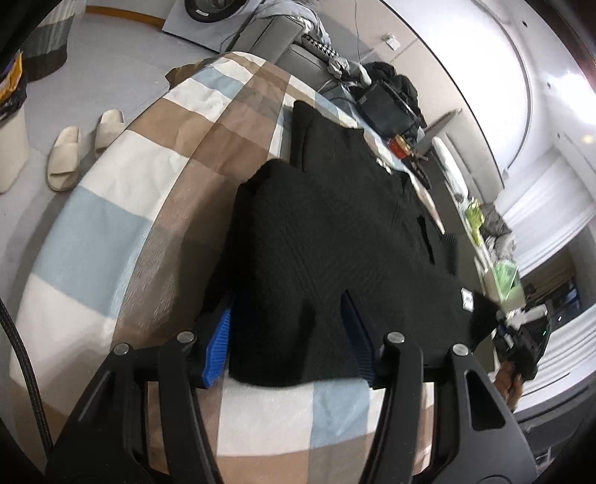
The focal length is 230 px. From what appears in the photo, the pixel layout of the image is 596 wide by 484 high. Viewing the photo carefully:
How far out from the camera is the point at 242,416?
106 millimetres

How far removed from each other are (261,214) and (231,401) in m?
0.119

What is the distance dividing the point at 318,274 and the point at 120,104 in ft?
3.669

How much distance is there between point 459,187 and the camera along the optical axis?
2.067 m

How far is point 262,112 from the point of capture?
0.928 feet

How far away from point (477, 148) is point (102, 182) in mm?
3511

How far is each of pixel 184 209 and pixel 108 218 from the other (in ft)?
0.185

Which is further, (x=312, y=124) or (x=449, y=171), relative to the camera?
(x=449, y=171)

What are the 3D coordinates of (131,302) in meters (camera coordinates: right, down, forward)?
(-0.091, 0.039, 0.103)

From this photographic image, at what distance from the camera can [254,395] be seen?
0.387ft

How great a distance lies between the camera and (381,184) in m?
0.373

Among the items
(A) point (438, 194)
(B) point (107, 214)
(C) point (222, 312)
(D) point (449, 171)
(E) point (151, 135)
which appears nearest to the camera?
(C) point (222, 312)

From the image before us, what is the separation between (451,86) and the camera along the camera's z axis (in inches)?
69.12

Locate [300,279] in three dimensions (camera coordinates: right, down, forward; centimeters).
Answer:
(0.6, 2.8, 14.1)

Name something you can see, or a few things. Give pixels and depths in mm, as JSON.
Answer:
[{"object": "checked cloth-covered table", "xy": [123, 209], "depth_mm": 122}, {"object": "black knit sweater", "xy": [328, 238], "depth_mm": 175}]

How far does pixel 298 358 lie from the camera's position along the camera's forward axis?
12.2 centimetres

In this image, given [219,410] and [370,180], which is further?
[370,180]

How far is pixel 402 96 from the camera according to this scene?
4.102ft
